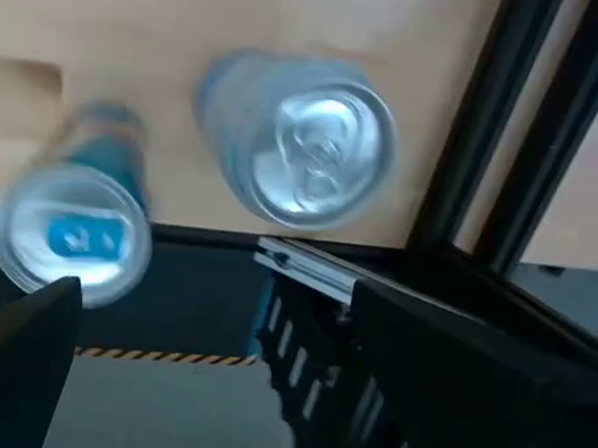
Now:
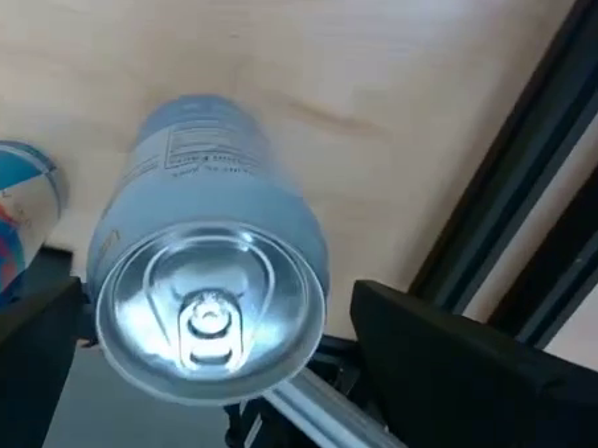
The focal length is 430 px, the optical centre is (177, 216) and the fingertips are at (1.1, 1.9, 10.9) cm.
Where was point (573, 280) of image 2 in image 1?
[551, 165]
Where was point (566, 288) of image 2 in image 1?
[547, 174]
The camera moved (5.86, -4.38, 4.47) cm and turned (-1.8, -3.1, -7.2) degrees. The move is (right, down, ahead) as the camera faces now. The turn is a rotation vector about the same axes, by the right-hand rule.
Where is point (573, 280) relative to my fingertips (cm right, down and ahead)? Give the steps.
Same point in image 1: (551, 165)
Lens distortion: small
Without the rotation = (551, 165) rotated by (1.8, 3.1, 7.2) degrees = (600, 200)
Parallax in y = 200 - 280 = -80 px
Pixels from centre = 200 - 216 = -16 px
Depth = (focal length · move down - pixels from centre · move ahead) / parallax = (430 · (-4.38) - (-16) · 4.47) / (-80) = (-1883.4 - (-71.52)) / (-80) = -1811.88 / (-80) = 22.6 cm
Right of the camera ≈ 21.1 cm
Down from the camera ≈ 3.4 cm
Offset = (right, down, depth) - fingertips = (21.1, 3.4, 22.6) - (1.1, 1.9, 10.9) = (20.0, 1.5, 11.7) cm
Between the fingers? no
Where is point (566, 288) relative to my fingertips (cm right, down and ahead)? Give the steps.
Same point in image 1: (547, 174)
Lens distortion: small
Without the rotation = (547, 174) rotated by (1.8, 3.1, 7.2) degrees = (594, 209)
Parallax in y = 209 - 288 = -79 px
Pixels from centre = 209 - 216 = -7 px
Depth = (focal length · move down - pixels from centre · move ahead) / parallax = (430 · (-4.38) - (-7) · 4.47) / (-79) = (-1883.4 - (-31.29)) / (-79) = -1852.11 / (-79) = 23.4 cm
Right of the camera ≈ 21.5 cm
Down from the camera ≈ 4.0 cm
Offset = (right, down, depth) - fingertips = (21.5, 4.0, 23.4) - (1.1, 1.9, 10.9) = (20.4, 2.1, 12.5) cm
Between the fingers? no
